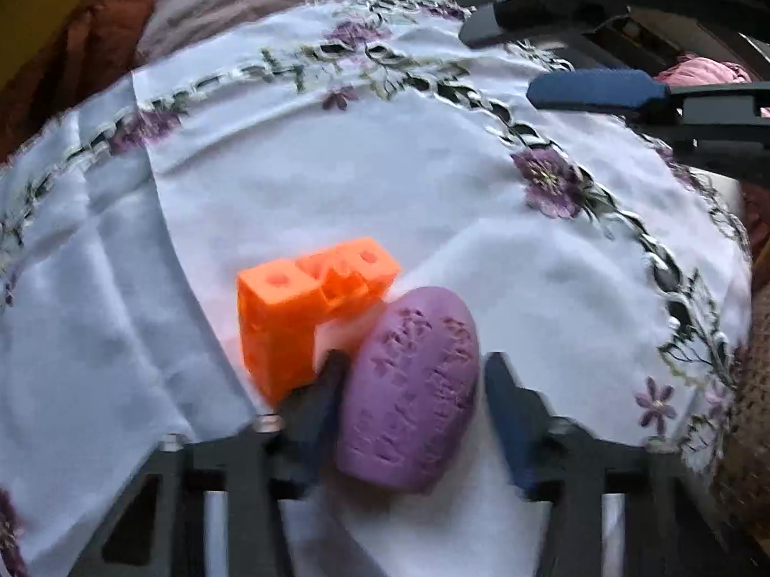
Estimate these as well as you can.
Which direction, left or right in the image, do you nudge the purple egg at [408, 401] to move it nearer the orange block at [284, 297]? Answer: Left
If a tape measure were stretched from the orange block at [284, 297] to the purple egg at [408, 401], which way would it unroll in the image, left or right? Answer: Right
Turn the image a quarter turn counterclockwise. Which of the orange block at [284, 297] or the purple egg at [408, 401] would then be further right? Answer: The purple egg
